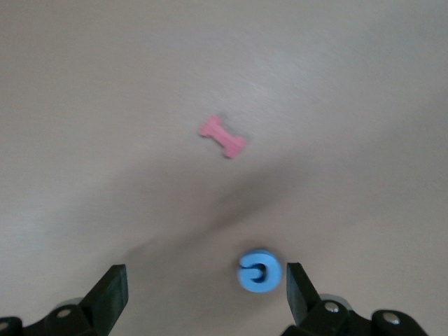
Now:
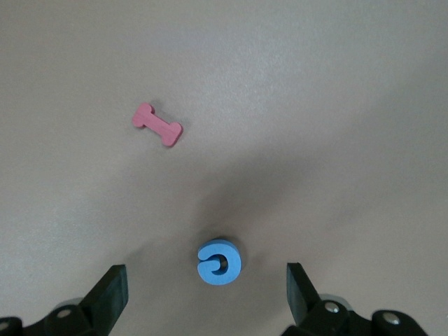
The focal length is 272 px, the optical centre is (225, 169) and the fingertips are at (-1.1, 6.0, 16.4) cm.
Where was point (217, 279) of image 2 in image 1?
[256, 287]
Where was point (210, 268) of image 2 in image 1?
[250, 276]
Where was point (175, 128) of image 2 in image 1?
[238, 141]
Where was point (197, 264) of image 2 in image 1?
[238, 271]
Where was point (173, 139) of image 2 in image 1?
[235, 151]
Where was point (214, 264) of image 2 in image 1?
[255, 272]
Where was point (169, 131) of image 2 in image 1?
[232, 144]
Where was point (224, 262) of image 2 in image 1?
[264, 271]
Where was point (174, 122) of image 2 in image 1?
[238, 135]
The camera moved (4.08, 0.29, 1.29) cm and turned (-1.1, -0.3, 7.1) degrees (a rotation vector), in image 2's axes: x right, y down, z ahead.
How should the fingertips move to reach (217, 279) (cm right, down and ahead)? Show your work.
In image 1: (256, 287)
Lens distortion: small
With the camera's turn undone = (256, 287) rotated by (1.1, 0.3, -7.1) degrees = (271, 276)
Shift in x = 271 − 217 = 54 px
Pixels from centre = 271 − 225 = 46 px
Depth = (focal length × move right − pixels from centre × move ahead) / shift = (272 × 4.08 − 46 × 1.29) / 54 = (1109.76 − 59.34) / 54 = 1050.42 / 54 = 19.5 cm
Right of the camera = (x − centre x) × depth / focal length = (217 − 225) × 19.5 / 272 = -0.6 cm
Down from the camera = (y − centre y) × depth / focal length = (279 − 169) × 19.5 / 272 = 7.9 cm
From the fingertips = (right, down, depth) − fingertips = (-0.6, 7.9, 19.5) − (-1.1, 6.0, 16.4) = (0.5, 1.9, 3.1) cm
Between the fingers? no
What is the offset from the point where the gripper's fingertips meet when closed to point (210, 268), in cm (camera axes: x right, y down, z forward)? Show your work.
In image 1: (250, 276)
Lens distortion: small
With the camera's turn undone = (250, 276) rotated by (1.1, 0.3, -7.1) degrees = (264, 266)
Shift in x = 264 − 210 = 54 px
Pixels from centre = 264 − 225 = 39 px
Depth = (focal length × move right − pixels from centre × move ahead) / shift = (272 × 4.08 − 39 × 1.29) / 54 = (1109.76 − 50.31) / 54 = 1059.45 / 54 = 19.6 cm
Right of the camera = (x − centre x) × depth / focal length = (210 − 225) × 19.6 / 272 = -1.1 cm
Down from the camera = (y − centre y) × depth / focal length = (268 − 169) × 19.6 / 272 = 7.1 cm
From the fingertips = (right, down, depth) − fingertips = (-1.1, 7.1, 19.6) − (-1.1, 6.0, 16.4) = (0.0, 1.1, 3.2) cm
Between the fingers? no
